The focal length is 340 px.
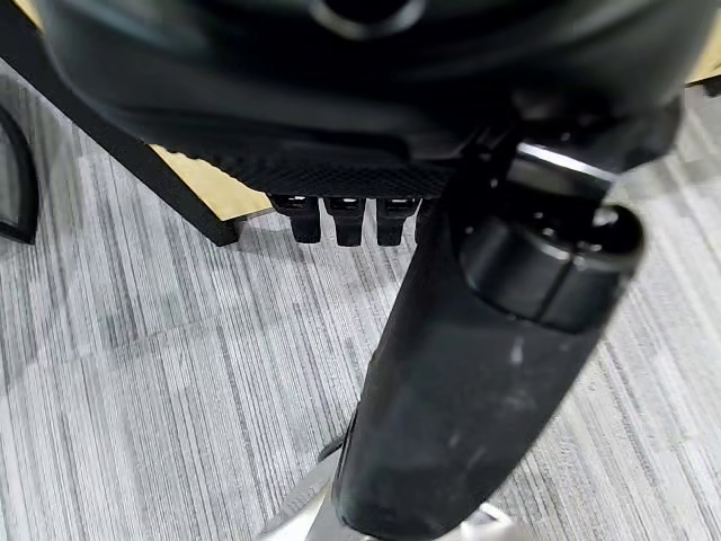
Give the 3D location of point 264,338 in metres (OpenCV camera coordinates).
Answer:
(-0.201, 0.099, 0.618)

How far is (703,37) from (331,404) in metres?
0.618

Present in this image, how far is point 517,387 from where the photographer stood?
0.060 meters

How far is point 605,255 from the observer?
51 mm

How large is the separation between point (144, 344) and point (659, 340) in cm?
94.3

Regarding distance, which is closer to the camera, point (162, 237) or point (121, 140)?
point (121, 140)

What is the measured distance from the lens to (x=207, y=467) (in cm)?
57.0

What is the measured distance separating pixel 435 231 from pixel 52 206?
87.8cm

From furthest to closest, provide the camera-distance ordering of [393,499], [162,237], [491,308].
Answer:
[162,237]
[393,499]
[491,308]

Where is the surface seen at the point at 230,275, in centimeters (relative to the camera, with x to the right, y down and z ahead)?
(-27.2, -1.5, 64.0)

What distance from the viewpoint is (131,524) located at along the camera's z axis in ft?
1.795

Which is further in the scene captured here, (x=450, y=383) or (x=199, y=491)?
(x=199, y=491)

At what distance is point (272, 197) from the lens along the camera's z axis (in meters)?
0.112

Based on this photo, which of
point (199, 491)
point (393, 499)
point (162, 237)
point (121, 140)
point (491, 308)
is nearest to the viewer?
point (491, 308)

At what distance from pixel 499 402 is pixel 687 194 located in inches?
36.64

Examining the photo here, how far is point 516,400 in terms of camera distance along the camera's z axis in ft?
0.202

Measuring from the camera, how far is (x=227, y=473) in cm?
56.9

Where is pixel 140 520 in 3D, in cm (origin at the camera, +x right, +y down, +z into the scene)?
(-37.9, 38.0, 54.9)

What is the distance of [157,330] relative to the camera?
2.013 ft

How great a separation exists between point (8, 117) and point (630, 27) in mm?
1037

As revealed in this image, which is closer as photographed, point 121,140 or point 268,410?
point 121,140

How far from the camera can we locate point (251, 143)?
6.1 centimetres

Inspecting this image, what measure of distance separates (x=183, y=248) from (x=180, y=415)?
0.299 metres
